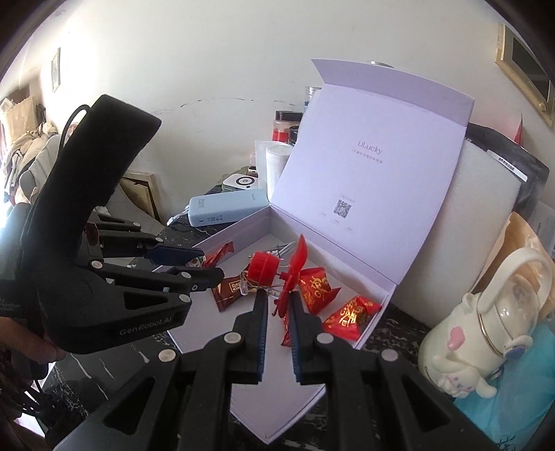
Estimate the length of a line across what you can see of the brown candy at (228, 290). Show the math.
Real size ~ 4.4 cm
Opposite edges: (215, 302), (240, 280)
Size in the image = sqrt((240 - 215)**2 + (302 - 280)**2) = 33 px
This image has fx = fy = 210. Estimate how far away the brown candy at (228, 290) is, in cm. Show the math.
Distance from the camera = focal length * real size / size in the image = 210 * 4.4 / 33 = 28.0 cm
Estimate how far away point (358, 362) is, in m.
0.062
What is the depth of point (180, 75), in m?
0.449
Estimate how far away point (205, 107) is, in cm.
49.8
